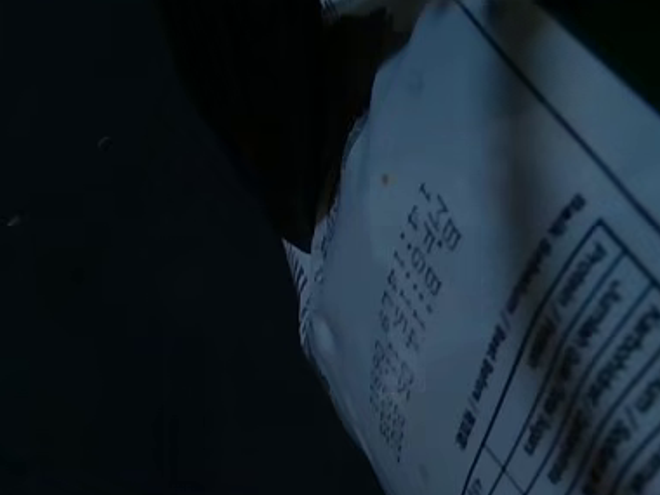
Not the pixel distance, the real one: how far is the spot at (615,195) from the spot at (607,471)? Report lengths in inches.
I'd say 1.3 in.

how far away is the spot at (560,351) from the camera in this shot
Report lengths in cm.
Around 7.9 cm.

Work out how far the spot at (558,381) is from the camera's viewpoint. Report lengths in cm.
7.9 cm from the camera.

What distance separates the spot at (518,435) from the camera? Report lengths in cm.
Its depth is about 7.8 cm.

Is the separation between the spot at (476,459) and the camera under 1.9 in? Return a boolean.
False

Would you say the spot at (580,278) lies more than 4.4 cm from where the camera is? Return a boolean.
True

